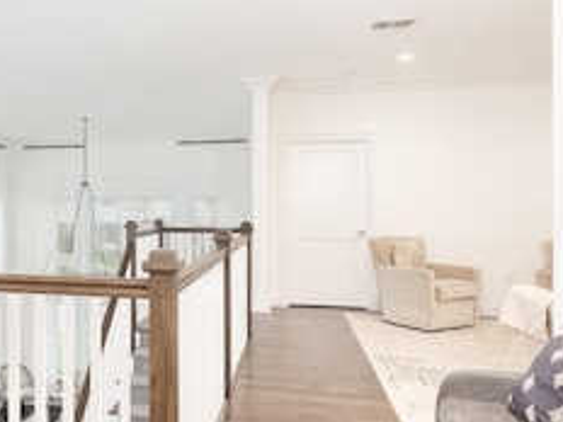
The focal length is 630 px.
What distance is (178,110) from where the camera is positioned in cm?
783

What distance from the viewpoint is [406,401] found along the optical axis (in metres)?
4.11

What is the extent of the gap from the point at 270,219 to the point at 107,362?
13.5 feet

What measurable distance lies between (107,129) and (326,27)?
5.13 m

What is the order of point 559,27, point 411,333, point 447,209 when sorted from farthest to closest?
point 447,209
point 411,333
point 559,27

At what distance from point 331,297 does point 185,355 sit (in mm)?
5157

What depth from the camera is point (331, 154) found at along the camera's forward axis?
7.44 meters

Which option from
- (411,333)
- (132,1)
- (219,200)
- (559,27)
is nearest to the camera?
(559,27)

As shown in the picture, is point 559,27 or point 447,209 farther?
point 447,209

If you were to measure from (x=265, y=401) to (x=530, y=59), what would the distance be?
13.7ft

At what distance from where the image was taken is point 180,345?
2.24 m

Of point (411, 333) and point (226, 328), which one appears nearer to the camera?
point (226, 328)

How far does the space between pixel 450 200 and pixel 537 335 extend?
169 cm

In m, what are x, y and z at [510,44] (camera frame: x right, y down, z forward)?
(1.68, -1.32, 5.91)

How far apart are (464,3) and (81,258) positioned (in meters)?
7.35

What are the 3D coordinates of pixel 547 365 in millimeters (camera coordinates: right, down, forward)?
(829, 528, 2500)

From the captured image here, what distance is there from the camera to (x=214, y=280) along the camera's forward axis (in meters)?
3.27

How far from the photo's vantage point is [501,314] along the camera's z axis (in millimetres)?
6960

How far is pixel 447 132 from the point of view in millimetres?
7391

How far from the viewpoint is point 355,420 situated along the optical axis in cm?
367

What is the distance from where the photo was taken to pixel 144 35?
4.57m

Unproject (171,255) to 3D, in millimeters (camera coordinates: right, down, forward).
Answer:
(-369, 148, 2040)
